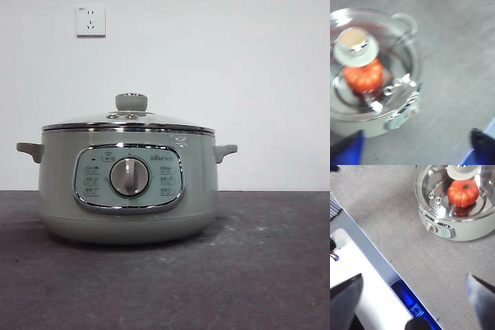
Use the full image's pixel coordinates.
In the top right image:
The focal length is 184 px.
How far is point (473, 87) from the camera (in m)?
0.51
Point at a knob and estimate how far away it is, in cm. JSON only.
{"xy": [356, 44], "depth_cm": 29.6}
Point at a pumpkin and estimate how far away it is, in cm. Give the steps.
Position in the image: (364, 76)
Edge pixels: (346, 82), (383, 72)
Size in the image = √((383 − 346)² + (82 − 72)²) = 38 px
Physical size ≈ 8.0 cm
Distance from the camera = focal length × physical size / size in the image = 184 × 8.0 / 38 = 38.7 cm
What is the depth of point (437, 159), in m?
0.43
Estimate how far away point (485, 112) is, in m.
0.49
